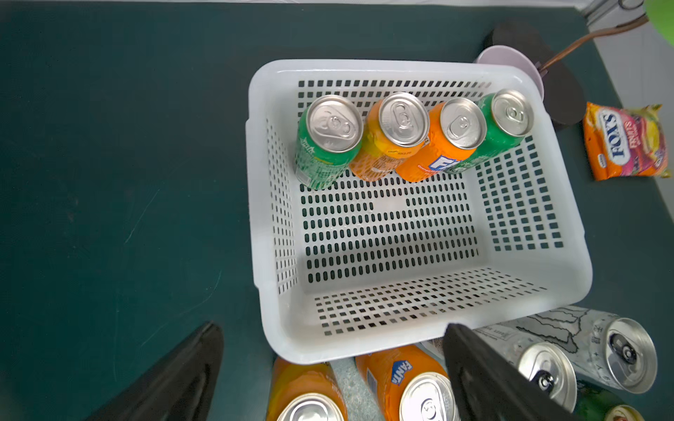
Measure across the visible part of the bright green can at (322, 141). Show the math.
Physical size: about 5.9 cm
Edges: (296, 138), (360, 146)
Size in the image = sqrt((360 - 296)^2 + (146 - 138)^2) = 64 px
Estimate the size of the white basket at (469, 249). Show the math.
Physical size: about 26.1 cm
Edges: (380, 61), (435, 337)
Size in the image = sqrt((435 - 380)^2 + (337 - 61)^2) = 281 px
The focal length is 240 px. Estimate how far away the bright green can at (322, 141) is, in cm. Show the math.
Distance = focal length * physical size / size in the image = 240 * 5.9 / 64 = 22.1 cm
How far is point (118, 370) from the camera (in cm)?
24.7
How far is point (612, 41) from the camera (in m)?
0.495
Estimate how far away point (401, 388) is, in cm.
19.1
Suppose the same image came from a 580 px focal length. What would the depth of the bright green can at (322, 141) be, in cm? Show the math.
Distance = focal length * physical size / size in the image = 580 * 5.9 / 64 = 53.5 cm
